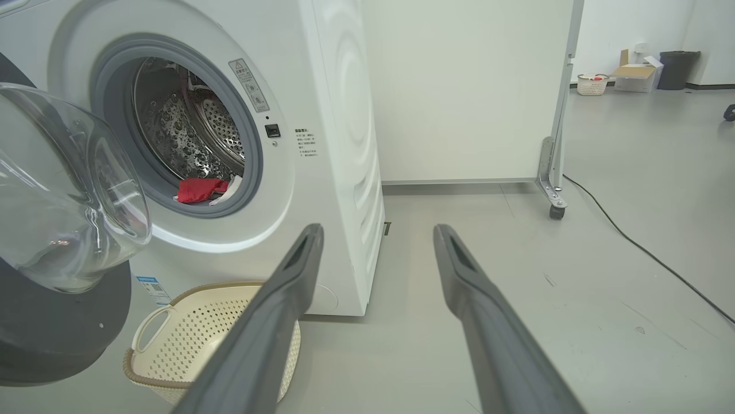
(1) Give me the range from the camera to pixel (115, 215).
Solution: 36.6 cm
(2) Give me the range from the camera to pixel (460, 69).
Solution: 87.6 cm
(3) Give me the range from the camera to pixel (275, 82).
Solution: 39.8 cm
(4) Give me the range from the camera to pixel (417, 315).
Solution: 67.1 cm
